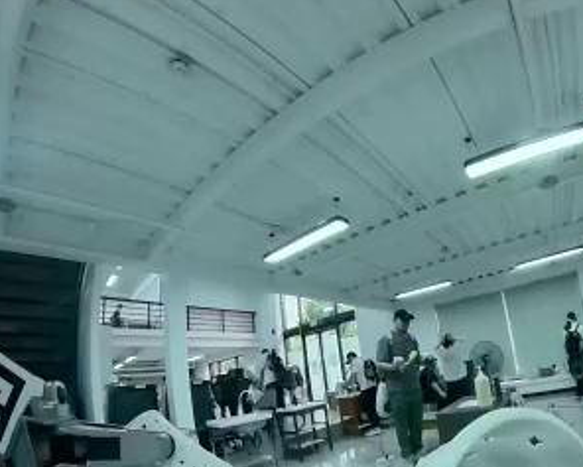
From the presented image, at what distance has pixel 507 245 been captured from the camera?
158.77 inches

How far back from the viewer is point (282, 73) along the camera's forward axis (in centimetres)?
197.1

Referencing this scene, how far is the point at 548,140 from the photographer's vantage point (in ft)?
5.429

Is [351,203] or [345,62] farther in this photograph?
[351,203]

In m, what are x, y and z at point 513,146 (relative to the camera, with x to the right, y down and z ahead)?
(1.531, -0.747, 1.835)

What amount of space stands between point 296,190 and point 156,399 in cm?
292.8

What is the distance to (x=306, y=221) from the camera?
371.6cm

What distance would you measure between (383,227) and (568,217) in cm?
282.2

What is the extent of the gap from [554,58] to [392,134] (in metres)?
1.317

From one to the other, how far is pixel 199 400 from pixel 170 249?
6.553ft

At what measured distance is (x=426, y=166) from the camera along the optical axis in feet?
8.795

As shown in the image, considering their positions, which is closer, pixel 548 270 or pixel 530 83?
pixel 530 83

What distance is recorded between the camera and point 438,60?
1716 mm

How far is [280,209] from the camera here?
3471 mm

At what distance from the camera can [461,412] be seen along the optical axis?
1608 mm

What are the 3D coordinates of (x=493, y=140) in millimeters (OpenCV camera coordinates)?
(1644, -915, 2244)

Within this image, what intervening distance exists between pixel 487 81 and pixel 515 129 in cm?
61.4

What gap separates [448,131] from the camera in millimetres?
2247

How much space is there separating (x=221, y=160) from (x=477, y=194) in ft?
8.261

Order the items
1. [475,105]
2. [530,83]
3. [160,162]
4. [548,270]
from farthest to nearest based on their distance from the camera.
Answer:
1. [548,270]
2. [160,162]
3. [475,105]
4. [530,83]

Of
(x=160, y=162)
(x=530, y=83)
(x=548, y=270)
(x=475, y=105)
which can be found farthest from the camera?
(x=548, y=270)

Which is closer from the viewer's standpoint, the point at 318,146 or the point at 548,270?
the point at 318,146

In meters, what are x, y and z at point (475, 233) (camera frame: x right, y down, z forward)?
(2.605, -0.119, 3.841)
